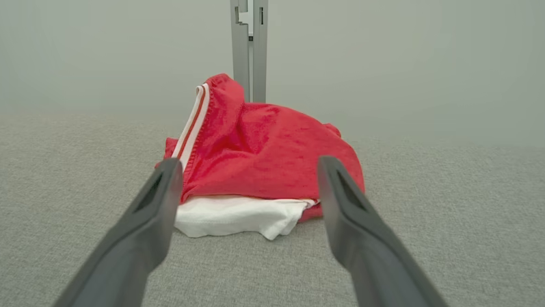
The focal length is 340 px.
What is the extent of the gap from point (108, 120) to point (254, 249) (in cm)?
35.2

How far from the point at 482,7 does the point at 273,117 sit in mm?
566

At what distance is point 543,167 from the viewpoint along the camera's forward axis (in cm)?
42.7

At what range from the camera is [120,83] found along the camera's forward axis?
0.845 m

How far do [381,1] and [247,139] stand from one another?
1.677ft

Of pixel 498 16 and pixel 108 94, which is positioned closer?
pixel 498 16

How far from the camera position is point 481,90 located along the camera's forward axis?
0.733 m

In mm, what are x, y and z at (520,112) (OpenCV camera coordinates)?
(514, -85, 742)

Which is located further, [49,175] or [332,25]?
[332,25]

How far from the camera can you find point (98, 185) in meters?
0.345

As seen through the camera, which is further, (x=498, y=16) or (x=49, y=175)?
(x=498, y=16)

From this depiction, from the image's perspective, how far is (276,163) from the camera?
29.8 centimetres

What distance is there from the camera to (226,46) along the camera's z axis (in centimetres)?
76.3

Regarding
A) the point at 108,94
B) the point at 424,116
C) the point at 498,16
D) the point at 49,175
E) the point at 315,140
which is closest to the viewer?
the point at 315,140

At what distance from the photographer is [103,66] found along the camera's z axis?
0.828 meters

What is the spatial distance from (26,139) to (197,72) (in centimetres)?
43.5

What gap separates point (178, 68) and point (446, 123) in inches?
24.57

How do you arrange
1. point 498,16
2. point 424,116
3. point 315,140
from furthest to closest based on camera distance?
point 424,116 → point 498,16 → point 315,140

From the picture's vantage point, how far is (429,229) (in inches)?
12.27

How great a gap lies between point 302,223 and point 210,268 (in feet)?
0.297

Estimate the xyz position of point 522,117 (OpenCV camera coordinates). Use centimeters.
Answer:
(52.0, -7.6, 74.7)

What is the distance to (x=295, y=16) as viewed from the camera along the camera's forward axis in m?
0.714

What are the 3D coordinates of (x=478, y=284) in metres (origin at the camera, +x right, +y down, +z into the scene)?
(0.150, 0.096, 0.263)
